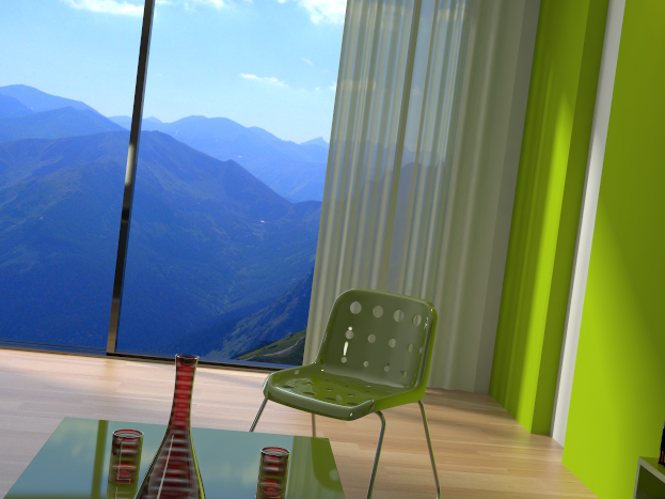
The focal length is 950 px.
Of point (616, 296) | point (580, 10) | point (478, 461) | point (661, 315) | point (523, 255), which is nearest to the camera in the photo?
point (661, 315)

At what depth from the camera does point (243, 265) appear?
11715mm

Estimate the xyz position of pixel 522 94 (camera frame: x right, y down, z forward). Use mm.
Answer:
(1130, -922, 5558)

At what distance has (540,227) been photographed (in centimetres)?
503

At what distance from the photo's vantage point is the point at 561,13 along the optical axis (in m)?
5.07

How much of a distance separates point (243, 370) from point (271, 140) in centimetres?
639

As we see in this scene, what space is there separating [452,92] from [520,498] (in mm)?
2505

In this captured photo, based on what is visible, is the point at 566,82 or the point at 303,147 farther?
the point at 303,147

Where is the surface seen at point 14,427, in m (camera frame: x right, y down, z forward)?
(-1.29, 0.72, 3.97)

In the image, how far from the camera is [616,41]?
4492 mm

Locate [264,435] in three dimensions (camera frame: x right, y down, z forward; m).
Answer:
(-0.21, 0.58, 2.98)

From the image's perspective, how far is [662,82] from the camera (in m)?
3.66

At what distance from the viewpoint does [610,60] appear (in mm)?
4551

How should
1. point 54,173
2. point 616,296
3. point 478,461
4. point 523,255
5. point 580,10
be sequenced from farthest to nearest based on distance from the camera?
point 54,173 → point 523,255 → point 580,10 → point 478,461 → point 616,296

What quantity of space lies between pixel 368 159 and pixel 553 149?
106 centimetres

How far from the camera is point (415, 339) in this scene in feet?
11.6

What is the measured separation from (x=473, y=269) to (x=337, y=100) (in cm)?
125

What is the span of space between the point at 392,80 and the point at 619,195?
71.6 inches

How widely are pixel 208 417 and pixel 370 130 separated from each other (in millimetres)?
1905

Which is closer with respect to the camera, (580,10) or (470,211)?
(580,10)

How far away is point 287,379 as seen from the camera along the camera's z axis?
3458mm

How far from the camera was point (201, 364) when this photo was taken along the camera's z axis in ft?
18.1

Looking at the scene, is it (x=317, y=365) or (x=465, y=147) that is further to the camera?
(x=465, y=147)
